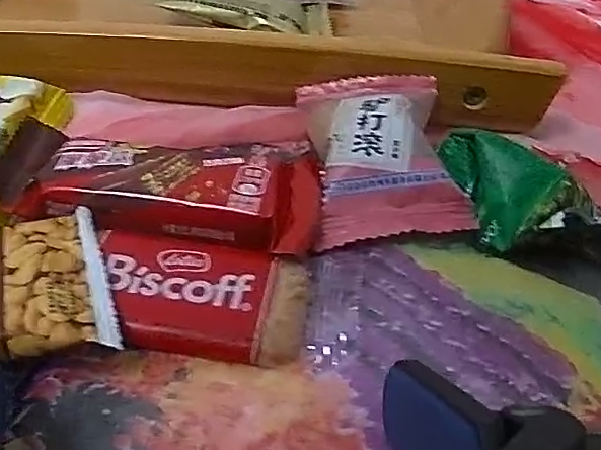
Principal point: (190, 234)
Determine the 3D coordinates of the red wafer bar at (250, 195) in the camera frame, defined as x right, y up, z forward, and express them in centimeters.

1.5, -0.3, 20.0

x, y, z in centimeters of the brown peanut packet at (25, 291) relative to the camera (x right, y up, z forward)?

-4.0, -2.5, 17.4

